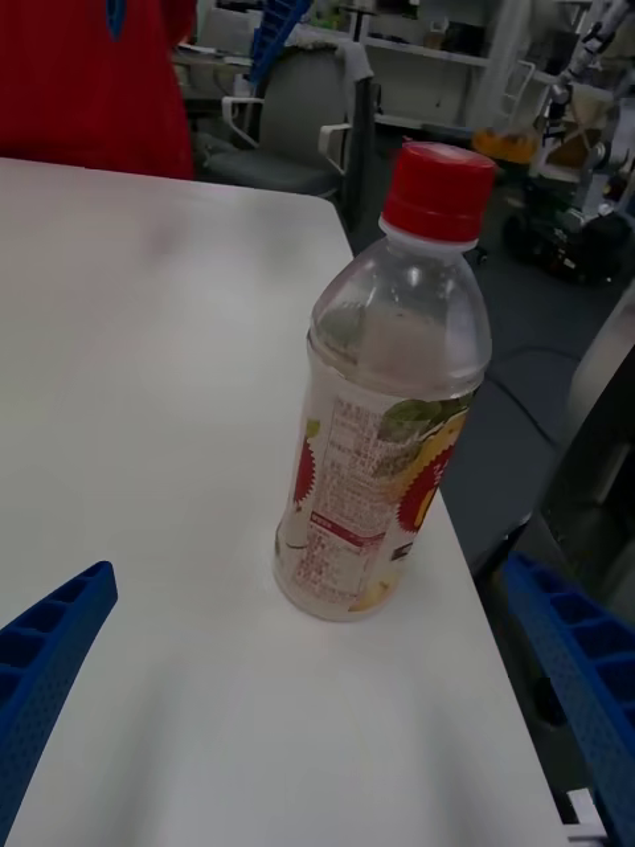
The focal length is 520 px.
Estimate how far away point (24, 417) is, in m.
0.339
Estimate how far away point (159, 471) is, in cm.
31.9
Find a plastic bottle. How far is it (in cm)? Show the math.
Pixel: (384, 397)
Edge pixels: (311, 369), (472, 401)
Apparent size = √((472 − 311)² + (401 − 369)²) = 164 px
Real size ≈ 5.9 cm
Distance from the camera = focal length × real size / apparent size = 520 × 5.9 / 164 = 18.7 cm
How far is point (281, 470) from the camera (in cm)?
33.5
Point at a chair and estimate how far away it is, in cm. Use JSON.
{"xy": [285, 119], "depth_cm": 263.5}
